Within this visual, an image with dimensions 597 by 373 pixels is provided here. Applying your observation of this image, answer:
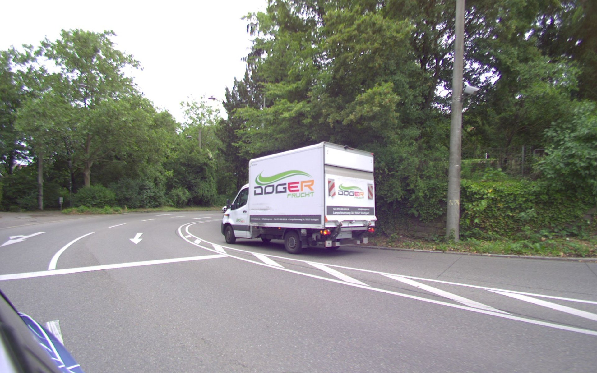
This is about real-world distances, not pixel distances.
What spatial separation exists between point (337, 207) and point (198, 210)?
127 ft

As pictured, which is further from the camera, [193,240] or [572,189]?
[193,240]

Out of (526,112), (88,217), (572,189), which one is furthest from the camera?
(88,217)

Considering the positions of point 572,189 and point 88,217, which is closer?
point 572,189

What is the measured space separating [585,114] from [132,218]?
3094 centimetres

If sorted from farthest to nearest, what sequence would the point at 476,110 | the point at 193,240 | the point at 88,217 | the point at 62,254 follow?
the point at 88,217
the point at 193,240
the point at 476,110
the point at 62,254

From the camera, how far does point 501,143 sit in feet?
38.2

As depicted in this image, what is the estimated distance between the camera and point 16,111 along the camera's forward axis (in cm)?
2756

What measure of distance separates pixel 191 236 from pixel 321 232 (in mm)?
10245

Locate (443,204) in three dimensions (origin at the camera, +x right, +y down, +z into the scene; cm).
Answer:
(496, 60, 1028)

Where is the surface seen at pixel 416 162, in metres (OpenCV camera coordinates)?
(4.10, -0.76, 10.35)

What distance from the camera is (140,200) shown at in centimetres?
3212

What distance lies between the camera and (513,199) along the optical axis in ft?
30.0

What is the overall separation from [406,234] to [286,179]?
4906 mm

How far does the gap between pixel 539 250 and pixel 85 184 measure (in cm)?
4233

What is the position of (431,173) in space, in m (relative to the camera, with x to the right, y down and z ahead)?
(4.88, -0.40, 10.98)

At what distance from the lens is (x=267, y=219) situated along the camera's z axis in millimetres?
9750

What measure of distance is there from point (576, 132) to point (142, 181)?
35191 millimetres

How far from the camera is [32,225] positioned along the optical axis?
61.1ft

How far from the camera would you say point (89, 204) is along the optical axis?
28167 mm

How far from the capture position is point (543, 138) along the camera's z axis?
407 inches

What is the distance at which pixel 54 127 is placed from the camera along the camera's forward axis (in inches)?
910

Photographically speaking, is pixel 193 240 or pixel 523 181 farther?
pixel 193 240
